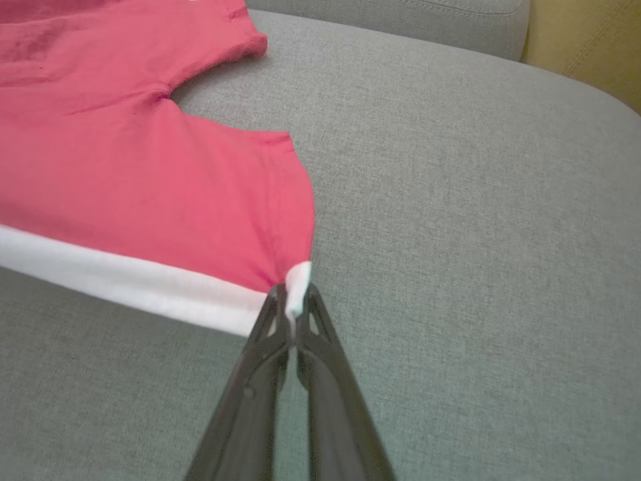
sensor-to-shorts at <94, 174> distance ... 183 mm.
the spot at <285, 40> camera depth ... 302 mm.
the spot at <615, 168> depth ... 291 mm.
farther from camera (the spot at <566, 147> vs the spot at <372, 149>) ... The spot at <566, 147>.
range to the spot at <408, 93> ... 287 mm.
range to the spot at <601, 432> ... 182 mm.
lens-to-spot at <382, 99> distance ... 277 mm.
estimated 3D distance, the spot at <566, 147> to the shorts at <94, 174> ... 350 mm.
